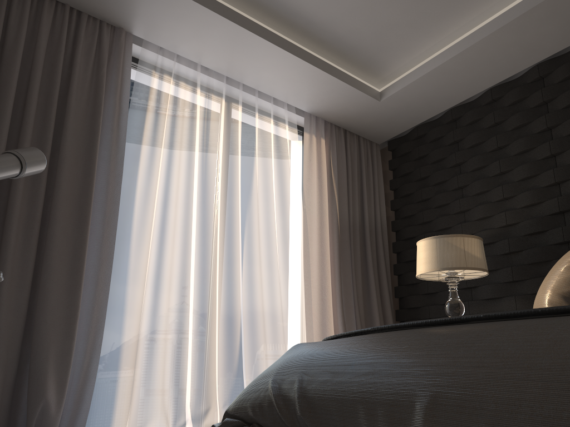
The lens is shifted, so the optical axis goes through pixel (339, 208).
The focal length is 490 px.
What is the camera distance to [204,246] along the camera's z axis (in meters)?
3.21

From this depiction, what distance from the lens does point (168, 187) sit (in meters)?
3.11

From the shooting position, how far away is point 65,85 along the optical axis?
2.78m

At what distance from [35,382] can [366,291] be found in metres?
2.55

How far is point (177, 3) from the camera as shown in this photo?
286cm

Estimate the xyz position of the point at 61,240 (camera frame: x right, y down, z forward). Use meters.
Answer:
(-1.40, 0.16, 2.47)

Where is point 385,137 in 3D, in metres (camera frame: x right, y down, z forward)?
(0.44, -0.68, 4.64)

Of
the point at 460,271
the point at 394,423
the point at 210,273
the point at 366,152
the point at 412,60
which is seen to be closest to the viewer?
the point at 394,423

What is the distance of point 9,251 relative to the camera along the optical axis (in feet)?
7.53

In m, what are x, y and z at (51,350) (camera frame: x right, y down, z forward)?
(-1.34, 0.66, 2.28)

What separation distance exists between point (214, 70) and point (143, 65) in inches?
20.5

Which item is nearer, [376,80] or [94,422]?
[94,422]

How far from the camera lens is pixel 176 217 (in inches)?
122

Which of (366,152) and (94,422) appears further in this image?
(366,152)

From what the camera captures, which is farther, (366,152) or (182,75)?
(366,152)

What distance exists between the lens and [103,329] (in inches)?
101

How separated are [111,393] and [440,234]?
2.60m

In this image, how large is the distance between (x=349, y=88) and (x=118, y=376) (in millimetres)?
2512

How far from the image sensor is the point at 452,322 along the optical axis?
136cm

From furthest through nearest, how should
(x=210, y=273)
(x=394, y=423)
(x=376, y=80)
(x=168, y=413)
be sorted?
(x=376, y=80) → (x=210, y=273) → (x=168, y=413) → (x=394, y=423)

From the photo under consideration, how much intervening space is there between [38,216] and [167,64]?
4.40 feet

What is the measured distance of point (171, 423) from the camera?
2845 millimetres

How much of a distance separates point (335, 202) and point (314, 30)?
138 centimetres
